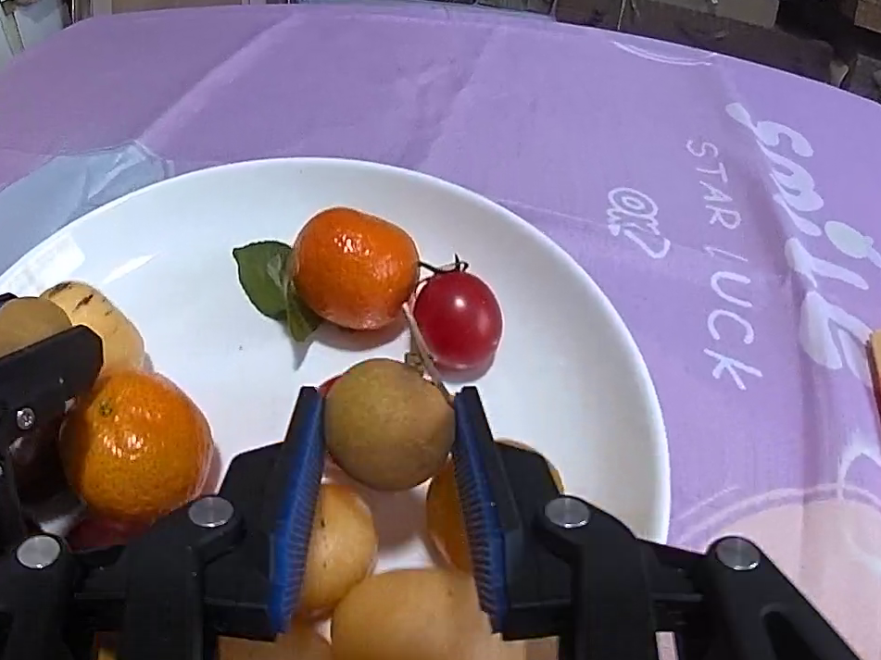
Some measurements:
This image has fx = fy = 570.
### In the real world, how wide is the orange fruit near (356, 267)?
~4.4 cm

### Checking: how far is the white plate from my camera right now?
~17.8 cm

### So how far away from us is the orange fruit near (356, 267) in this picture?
~18.7 cm

